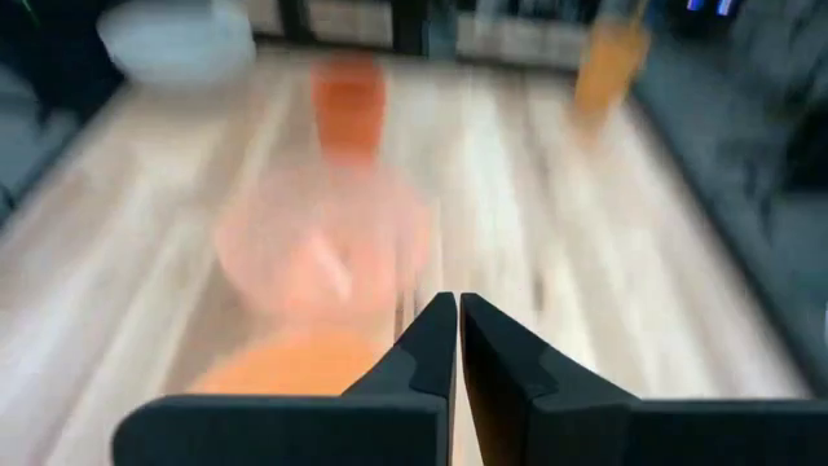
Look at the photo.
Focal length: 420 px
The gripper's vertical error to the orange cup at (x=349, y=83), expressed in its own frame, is 2.0 in up.
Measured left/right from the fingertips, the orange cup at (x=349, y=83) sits 3.0 in left.
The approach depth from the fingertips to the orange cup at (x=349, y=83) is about 13.3 in.
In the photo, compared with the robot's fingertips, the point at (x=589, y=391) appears lower.
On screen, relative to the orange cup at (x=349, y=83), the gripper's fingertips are lower.
